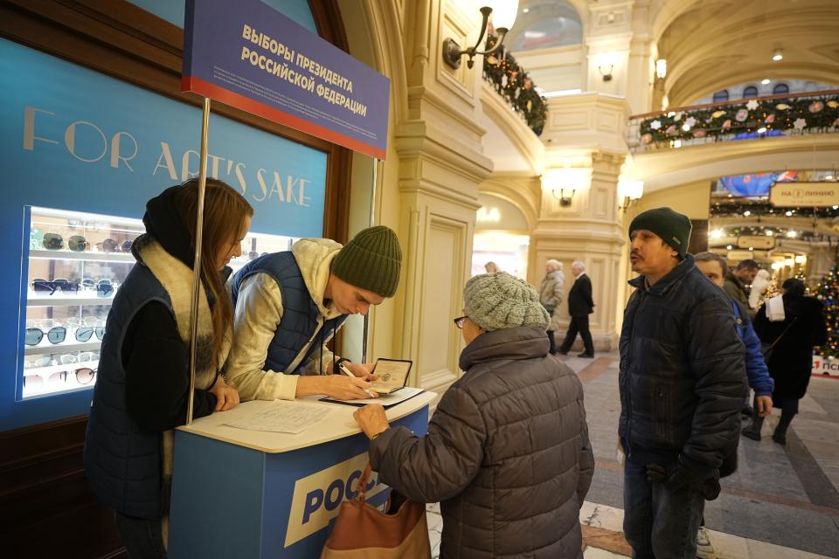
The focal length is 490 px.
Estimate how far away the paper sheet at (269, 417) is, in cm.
149.8
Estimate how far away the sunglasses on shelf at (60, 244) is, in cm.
195.9
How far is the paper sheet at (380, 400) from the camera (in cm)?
180.9
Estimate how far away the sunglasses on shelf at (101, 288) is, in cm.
211.1
